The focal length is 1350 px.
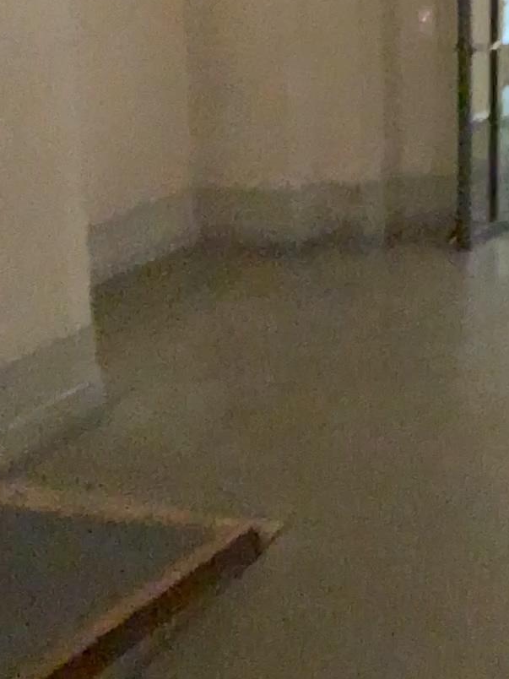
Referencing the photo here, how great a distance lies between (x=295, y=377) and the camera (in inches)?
195

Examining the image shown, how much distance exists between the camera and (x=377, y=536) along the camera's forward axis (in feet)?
12.0

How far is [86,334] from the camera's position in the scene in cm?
464

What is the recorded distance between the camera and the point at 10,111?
4.04 meters

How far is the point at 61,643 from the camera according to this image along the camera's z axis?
2.88 meters

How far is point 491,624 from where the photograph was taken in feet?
10.3

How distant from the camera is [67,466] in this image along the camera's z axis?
423 centimetres
